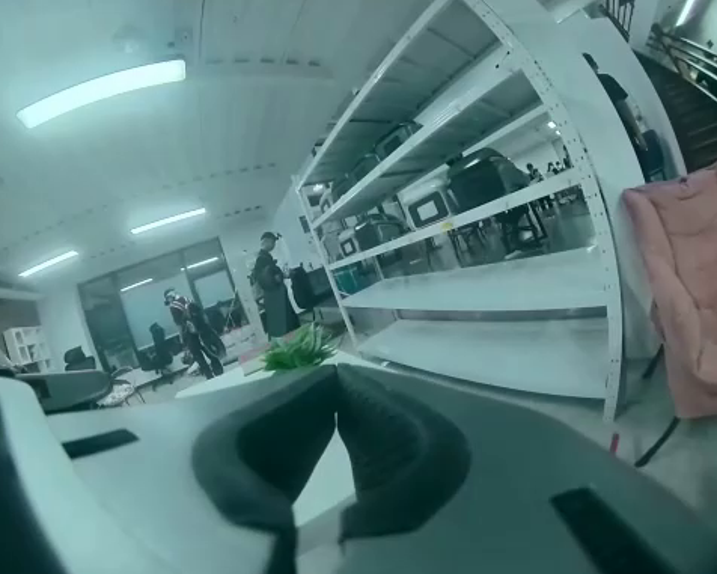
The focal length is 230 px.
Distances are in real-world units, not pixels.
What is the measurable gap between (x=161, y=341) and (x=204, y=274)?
4.961ft

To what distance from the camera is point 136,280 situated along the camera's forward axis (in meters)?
3.18

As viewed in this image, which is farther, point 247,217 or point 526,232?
point 247,217

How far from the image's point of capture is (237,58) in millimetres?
1094

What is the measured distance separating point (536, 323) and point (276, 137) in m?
3.32

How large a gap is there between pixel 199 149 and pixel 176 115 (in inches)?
25.96

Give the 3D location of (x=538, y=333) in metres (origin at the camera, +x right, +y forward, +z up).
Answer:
(1.086, 1.209, -0.307)

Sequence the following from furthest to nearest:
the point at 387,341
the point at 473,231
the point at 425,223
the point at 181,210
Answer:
the point at 473,231
the point at 181,210
the point at 387,341
the point at 425,223

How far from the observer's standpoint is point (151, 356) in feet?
10.53

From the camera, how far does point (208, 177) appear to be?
2.59 m

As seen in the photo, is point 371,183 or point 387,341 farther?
point 387,341

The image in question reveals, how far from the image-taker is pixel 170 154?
176.8 cm

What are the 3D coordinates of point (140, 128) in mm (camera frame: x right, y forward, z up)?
(-1978, 1218, 1390)

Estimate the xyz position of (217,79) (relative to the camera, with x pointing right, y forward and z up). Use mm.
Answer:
(-1020, 1068, 1513)

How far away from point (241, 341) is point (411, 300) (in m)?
3.81

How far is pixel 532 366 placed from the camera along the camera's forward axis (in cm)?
99.6

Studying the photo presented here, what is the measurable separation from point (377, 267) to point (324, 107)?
190.1 cm

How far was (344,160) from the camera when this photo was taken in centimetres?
175.3

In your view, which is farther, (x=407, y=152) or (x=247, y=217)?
(x=247, y=217)

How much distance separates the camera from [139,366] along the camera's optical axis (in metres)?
3.12

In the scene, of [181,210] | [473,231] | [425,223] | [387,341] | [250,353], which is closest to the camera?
[250,353]

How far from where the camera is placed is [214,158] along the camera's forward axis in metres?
2.27

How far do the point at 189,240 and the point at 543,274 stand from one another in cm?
515.6
